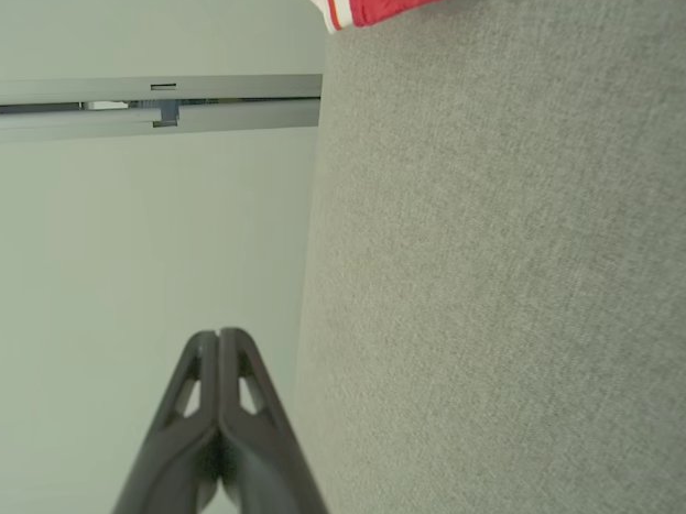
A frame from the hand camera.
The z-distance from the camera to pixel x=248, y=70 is 77 centimeters.
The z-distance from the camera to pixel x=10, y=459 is 89 centimeters.
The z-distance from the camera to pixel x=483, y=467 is 24 centimeters.
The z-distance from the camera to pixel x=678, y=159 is 16 centimeters.
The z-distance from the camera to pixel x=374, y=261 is 33 centimeters.
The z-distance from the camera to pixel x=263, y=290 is 93 centimeters.
